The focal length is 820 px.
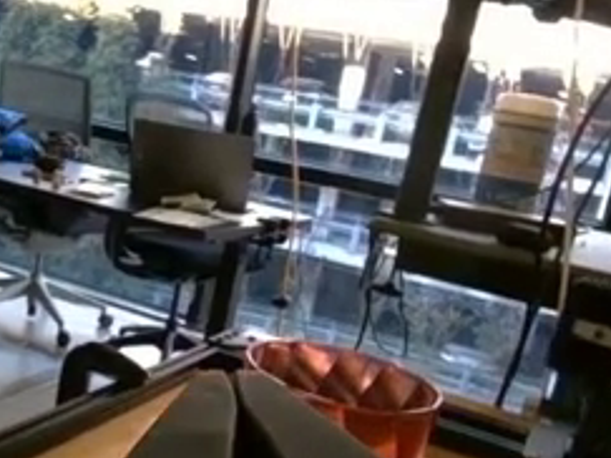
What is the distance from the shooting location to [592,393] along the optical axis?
2.494ft

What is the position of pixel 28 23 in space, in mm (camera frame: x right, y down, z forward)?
(-1358, -1014, 3874)

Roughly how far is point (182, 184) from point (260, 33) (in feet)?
4.575

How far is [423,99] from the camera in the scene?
4.002 feet

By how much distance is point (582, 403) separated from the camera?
0.785 m

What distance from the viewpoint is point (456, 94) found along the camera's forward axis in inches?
47.80

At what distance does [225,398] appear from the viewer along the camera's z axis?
95 millimetres

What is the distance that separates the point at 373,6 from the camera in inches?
137.32

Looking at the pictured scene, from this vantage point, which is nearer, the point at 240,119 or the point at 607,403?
the point at 607,403

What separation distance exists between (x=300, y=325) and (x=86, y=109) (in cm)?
134.6

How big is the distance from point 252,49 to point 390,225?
2.566 meters

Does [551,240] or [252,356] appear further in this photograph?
[551,240]

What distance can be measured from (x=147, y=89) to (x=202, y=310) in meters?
1.388

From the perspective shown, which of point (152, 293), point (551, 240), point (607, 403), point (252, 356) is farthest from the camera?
point (152, 293)

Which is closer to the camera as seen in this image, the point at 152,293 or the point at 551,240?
the point at 551,240

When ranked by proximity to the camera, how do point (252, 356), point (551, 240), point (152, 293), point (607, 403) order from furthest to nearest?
point (152, 293)
point (551, 240)
point (607, 403)
point (252, 356)

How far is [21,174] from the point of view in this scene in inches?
93.21

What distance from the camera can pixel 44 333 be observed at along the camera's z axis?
329.9 cm

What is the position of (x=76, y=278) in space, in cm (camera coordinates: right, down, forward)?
(-105.0, 22.2, 361.5)

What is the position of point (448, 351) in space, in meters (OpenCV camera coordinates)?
(0.531, 0.477, 3.311)

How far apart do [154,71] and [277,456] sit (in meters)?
3.780

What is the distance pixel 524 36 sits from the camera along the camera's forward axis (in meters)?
3.062

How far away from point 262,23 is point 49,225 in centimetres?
142.2
